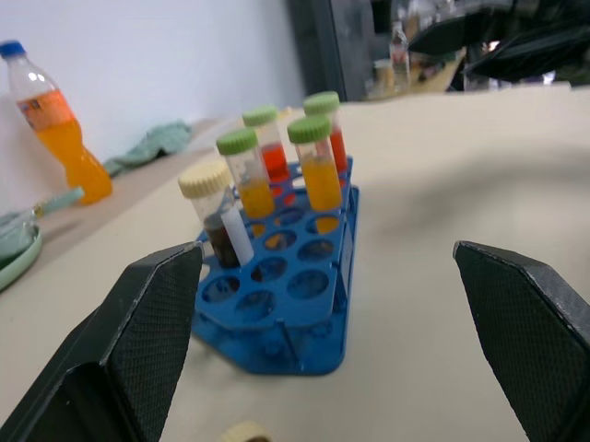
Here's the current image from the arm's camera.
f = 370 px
**Question:** Am I right that the surface at [374, 201] is closer to the camera than the surface at [540, 286], or not?
**Answer:** Nope.

**Question:** Which has the lower depth value, the surface at [27, 277] or the surface at [38, 78]?
**Answer:** The closer one is the surface at [27, 277].

**Question:** Tell me how far into the scene the surface at [123, 145] sits, measured from the camera.
**Answer:** Depth: 73.4 cm.

